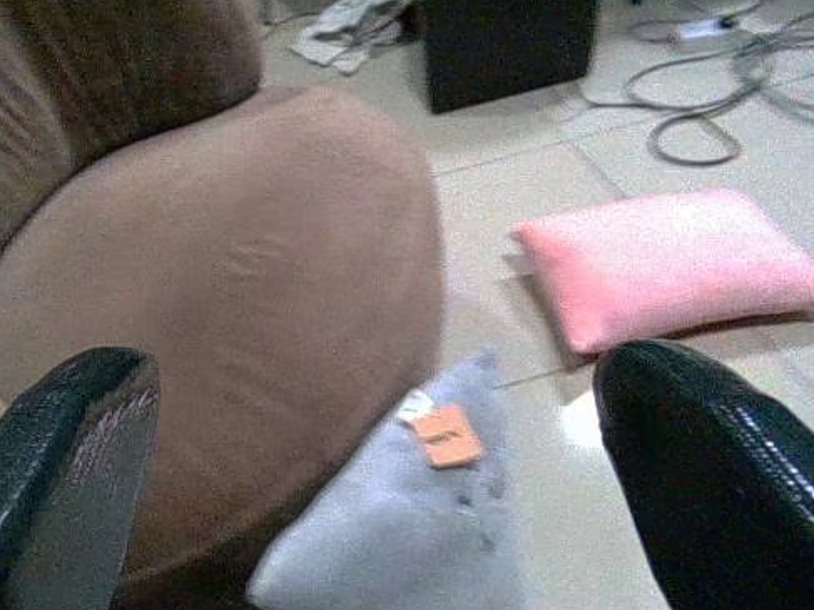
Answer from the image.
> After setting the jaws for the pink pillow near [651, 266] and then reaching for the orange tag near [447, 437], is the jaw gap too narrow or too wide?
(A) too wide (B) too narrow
(A)
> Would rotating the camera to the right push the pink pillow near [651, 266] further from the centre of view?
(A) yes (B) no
(B)
